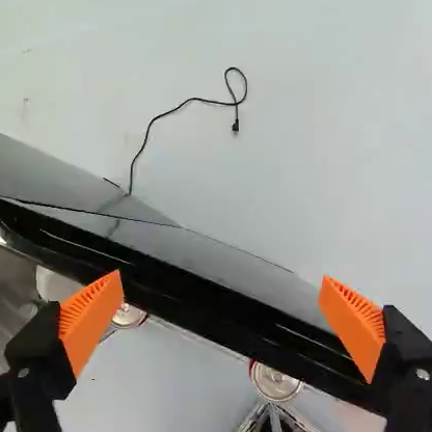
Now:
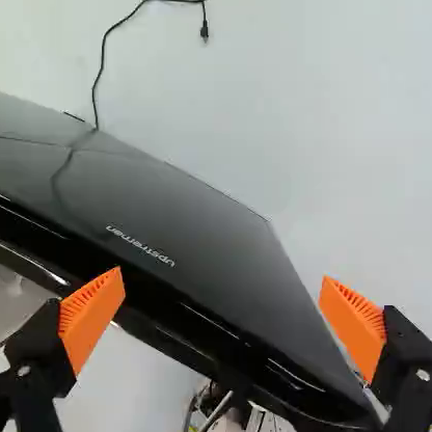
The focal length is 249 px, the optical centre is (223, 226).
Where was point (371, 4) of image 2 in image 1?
[375, 118]
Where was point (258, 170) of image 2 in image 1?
[275, 246]
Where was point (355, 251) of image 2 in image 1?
hidden
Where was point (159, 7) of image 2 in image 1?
[199, 106]
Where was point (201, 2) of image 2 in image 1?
[235, 105]
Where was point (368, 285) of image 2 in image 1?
hidden
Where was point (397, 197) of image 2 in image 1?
[409, 283]
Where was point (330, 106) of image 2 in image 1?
[342, 195]
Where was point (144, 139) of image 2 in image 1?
[171, 208]
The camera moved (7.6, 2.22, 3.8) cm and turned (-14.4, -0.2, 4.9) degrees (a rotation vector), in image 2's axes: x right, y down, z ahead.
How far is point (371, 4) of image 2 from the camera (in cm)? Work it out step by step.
Match in image 1: (375, 118)
Lens distortion: too large to triangulate
Depth by eye ≈ 81.9 cm
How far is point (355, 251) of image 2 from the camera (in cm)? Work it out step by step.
Match in image 1: hidden, so can't triangulate
Depth by eye ≈ 100.9 cm
